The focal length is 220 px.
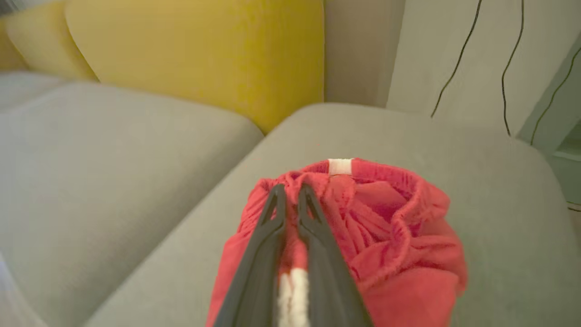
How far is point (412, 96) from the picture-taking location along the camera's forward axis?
931 millimetres

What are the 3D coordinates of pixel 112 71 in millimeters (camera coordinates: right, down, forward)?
(-740, -423, 890)

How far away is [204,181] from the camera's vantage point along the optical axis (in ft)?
1.59

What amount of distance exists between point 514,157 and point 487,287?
285mm

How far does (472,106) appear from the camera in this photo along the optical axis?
33.07 inches

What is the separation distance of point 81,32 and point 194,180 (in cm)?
95.7

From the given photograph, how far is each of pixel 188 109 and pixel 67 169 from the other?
1.111ft

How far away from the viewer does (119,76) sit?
0.88 metres

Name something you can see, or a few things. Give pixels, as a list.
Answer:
- white strip (292,291)
- small white tag (340,166)

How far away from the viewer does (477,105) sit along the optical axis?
2.721 ft

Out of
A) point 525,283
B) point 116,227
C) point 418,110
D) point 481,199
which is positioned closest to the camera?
point 525,283

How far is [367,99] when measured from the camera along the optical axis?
77.2 cm

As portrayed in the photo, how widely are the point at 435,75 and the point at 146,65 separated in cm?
105.6

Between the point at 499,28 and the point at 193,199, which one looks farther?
the point at 499,28

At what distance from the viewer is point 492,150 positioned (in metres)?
0.40

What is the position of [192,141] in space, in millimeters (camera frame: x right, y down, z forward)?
(-246, -79, 557)

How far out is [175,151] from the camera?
21.00 inches
